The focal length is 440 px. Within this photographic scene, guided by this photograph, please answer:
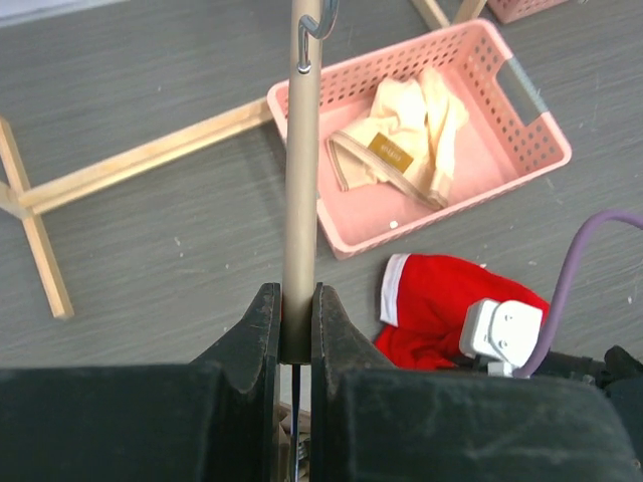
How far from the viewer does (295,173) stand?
0.129 meters

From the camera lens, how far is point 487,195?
1.562 feet

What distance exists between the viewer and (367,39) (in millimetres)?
620

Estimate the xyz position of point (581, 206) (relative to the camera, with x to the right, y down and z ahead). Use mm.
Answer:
(336, -45, 577)

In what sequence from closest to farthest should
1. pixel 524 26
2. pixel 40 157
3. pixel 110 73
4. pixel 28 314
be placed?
pixel 28 314 → pixel 40 157 → pixel 110 73 → pixel 524 26

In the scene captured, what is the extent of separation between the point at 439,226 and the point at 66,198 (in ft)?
1.481

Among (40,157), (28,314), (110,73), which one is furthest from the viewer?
(110,73)

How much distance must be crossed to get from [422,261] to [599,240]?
0.249 meters

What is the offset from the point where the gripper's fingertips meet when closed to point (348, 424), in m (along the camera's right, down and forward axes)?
(0.012, -0.005, -0.116)

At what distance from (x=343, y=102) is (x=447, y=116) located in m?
0.136

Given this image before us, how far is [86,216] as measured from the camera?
50.7 cm

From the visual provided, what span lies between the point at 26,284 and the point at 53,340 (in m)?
0.075

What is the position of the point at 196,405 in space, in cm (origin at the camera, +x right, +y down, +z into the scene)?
(-1.0, 1.2, 3.2)

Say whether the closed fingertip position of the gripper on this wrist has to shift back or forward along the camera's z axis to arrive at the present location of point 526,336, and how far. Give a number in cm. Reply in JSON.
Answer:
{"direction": "forward", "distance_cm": 16.6}

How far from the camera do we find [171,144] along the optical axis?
50.3cm

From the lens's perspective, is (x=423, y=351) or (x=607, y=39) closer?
(x=423, y=351)

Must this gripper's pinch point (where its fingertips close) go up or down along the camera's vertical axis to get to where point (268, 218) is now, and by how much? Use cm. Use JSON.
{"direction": "up", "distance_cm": 4.6}

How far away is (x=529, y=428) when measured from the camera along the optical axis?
0.106 feet

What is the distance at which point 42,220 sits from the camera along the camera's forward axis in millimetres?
500

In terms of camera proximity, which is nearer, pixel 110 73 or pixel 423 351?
pixel 423 351

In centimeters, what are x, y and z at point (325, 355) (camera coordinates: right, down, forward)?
(0.1, 2.2, 8.4)

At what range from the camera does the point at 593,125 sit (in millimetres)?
615

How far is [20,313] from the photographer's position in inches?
18.48

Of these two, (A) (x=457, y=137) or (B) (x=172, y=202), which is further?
(A) (x=457, y=137)

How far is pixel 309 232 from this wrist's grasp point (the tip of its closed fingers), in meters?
0.029

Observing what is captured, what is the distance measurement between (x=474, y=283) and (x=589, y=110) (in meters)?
0.334

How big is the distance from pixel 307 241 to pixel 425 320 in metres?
0.386
